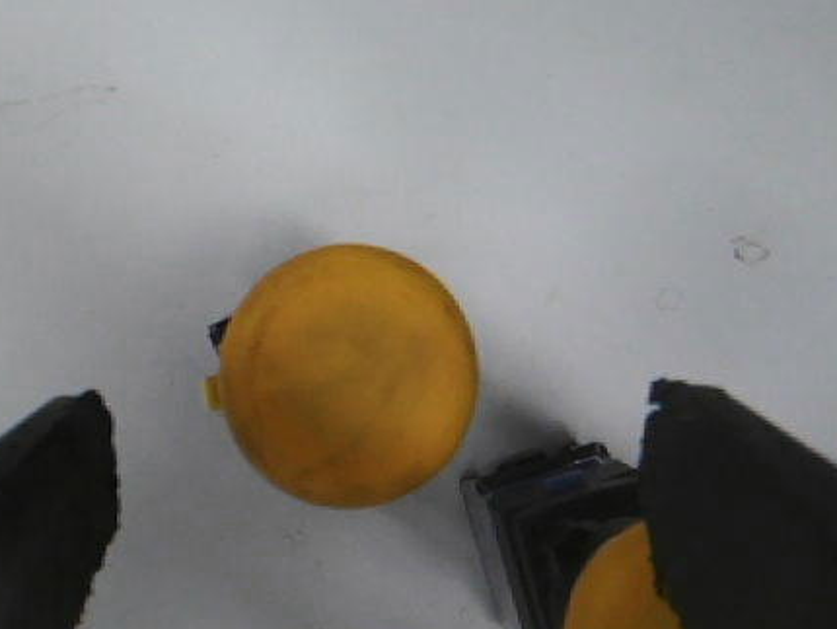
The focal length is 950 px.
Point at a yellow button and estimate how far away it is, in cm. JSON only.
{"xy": [347, 384], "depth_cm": 13.8}
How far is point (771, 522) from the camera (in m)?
0.09
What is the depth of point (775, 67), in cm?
23.5
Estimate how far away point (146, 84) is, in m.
0.21
